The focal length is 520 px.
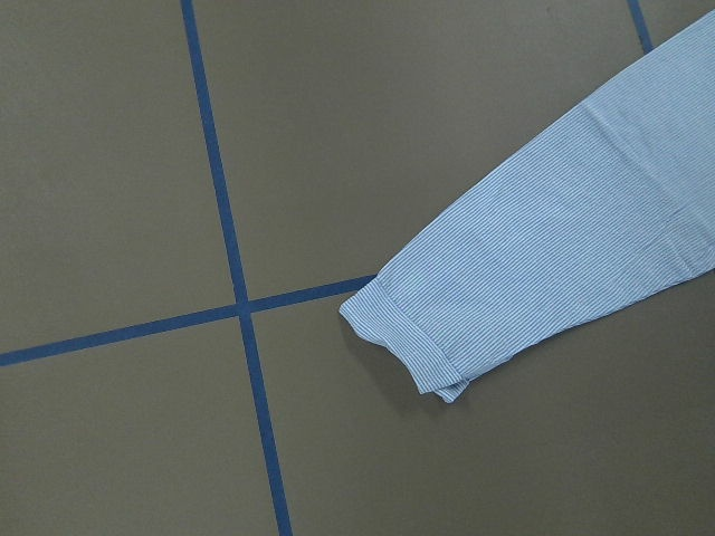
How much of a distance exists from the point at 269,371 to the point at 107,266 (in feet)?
0.52

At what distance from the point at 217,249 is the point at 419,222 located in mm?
170

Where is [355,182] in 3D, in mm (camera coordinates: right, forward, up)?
(-2, 441, 75)

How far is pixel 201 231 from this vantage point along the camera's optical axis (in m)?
0.43

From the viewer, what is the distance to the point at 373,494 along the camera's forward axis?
1.327ft

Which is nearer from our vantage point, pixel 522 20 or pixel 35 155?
pixel 35 155

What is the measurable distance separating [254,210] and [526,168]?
0.773 feet

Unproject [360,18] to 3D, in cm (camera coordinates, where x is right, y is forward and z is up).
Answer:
(0.2, 46.4, 22.6)

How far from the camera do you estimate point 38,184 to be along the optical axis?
431 millimetres

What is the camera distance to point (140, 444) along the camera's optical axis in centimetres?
40.4

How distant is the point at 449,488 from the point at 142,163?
1.197ft

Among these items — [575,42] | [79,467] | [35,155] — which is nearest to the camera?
[79,467]

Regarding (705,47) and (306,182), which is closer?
(306,182)

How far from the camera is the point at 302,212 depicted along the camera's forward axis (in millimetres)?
436

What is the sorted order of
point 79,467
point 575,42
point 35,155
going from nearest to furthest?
point 79,467, point 35,155, point 575,42

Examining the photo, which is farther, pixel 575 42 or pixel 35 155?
pixel 575 42

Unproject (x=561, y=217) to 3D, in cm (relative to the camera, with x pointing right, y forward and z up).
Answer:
(17.3, 44.2, 4.6)

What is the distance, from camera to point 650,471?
0.41 m

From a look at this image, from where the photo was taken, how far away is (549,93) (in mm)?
460

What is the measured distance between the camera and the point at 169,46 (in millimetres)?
453

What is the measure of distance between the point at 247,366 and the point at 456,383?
167 mm

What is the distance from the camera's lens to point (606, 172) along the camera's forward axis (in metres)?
0.45

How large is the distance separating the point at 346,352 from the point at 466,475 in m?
0.13
